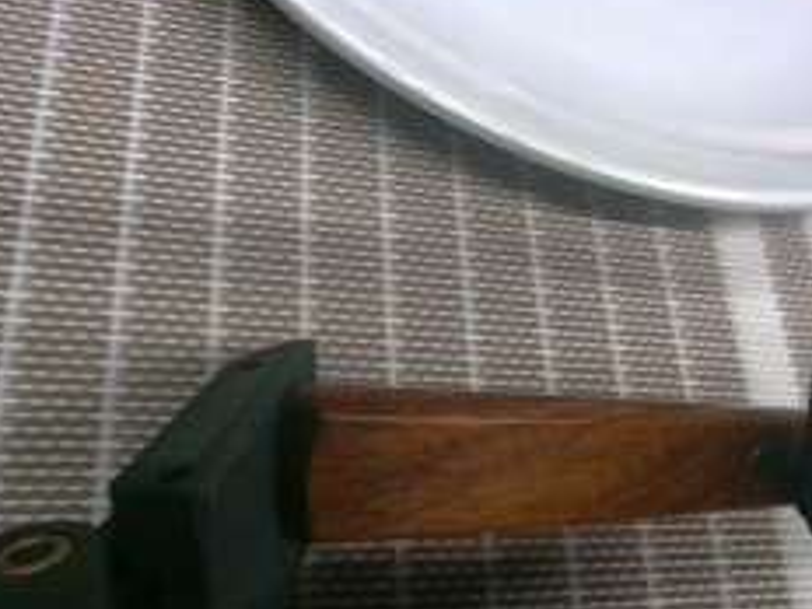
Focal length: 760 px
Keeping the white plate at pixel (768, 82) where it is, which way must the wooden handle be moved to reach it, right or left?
right

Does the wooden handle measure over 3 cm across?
no

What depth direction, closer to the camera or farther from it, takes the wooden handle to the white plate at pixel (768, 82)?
farther

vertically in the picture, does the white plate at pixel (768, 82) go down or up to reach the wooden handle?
down

